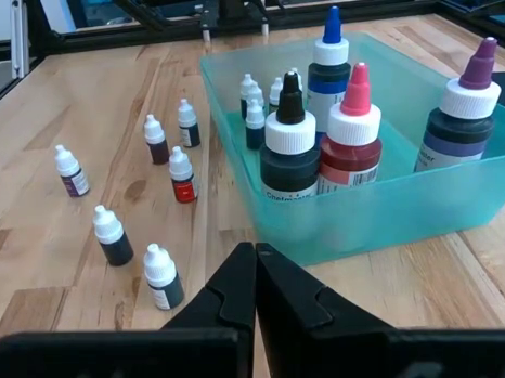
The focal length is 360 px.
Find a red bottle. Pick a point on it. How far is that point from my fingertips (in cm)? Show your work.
Where the fingertips would meet: pixel (256, 257), depth: about 10.9 cm
Red bottle: pixel (351, 144), depth: about 19.6 cm
Ahead = object depth - fingertip depth = 19.6 - 10.9 = 8.7 cm
Right of the fingertips: about 6.1 cm
Down from the fingertips: about -4.8 cm
Distance = sqrt(ahead^2 + right^2 + down^2) = sqrt(8.7^2 + 6.1^2 + (-4.8)^2) = 11.7 cm
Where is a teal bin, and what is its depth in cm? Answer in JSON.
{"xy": [414, 206], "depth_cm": 20.4}
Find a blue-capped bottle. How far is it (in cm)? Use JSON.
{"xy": [329, 68], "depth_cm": 28.5}
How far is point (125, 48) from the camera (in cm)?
64.7
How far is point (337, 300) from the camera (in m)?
0.07
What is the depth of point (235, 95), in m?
0.39
